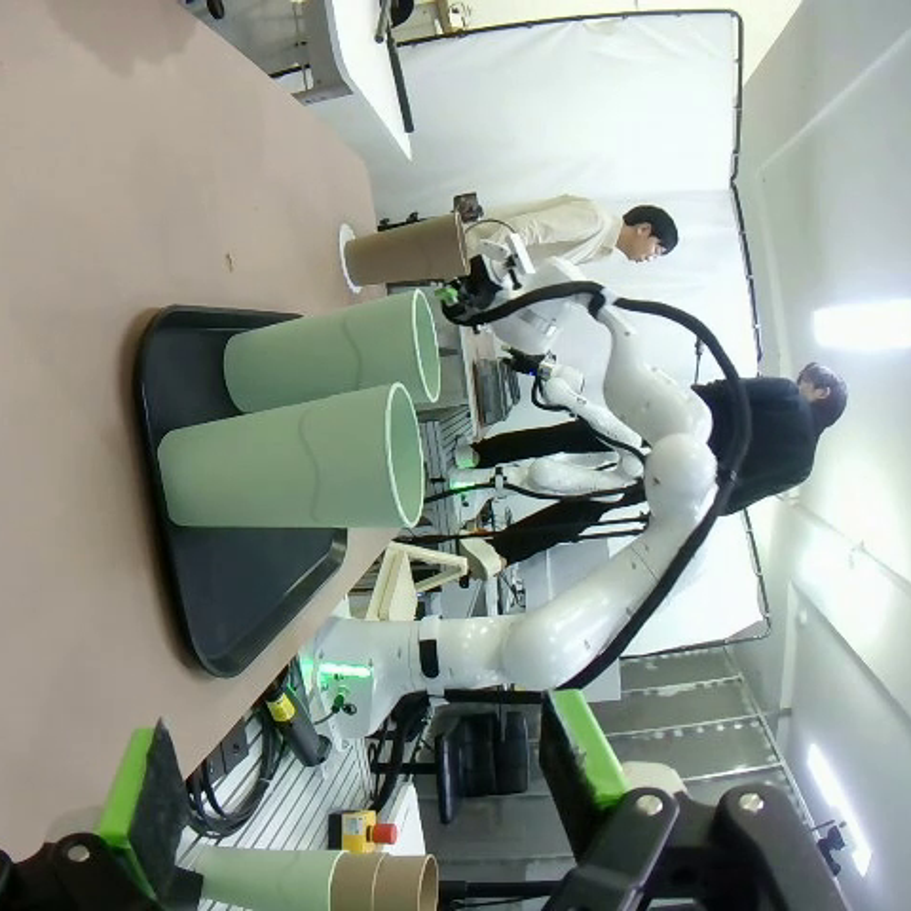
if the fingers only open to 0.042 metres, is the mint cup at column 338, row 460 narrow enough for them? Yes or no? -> no
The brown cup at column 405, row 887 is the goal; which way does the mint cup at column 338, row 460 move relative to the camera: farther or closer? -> farther
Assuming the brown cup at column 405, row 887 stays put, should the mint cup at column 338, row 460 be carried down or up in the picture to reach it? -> down
